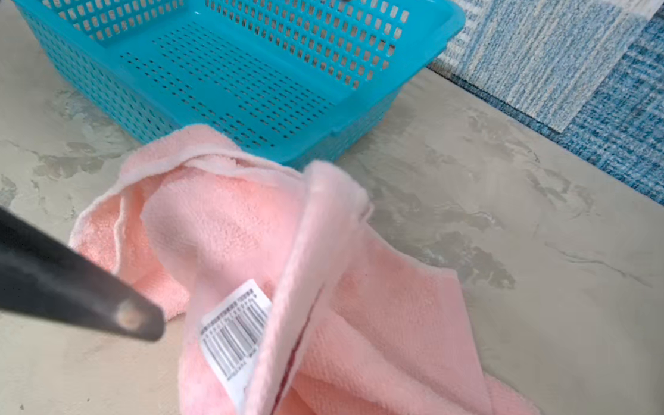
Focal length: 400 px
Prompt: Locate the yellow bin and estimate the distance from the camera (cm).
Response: not found

Prompt: What's the range from the camera to the point at (501, 168) in cm? Digits only.
Response: 42.4

Prompt: Give me the range from the camera to the pink towel at (394, 371). (Unit: cm) Digits only.
Response: 21.4

Prompt: i need the depth for the teal basket at (424, 20)
(Unit: cm) Digits only.
Response: 37.9

Prompt: Between the point at (592, 410) and the barcode label, what's closest to the camera?
Response: barcode label

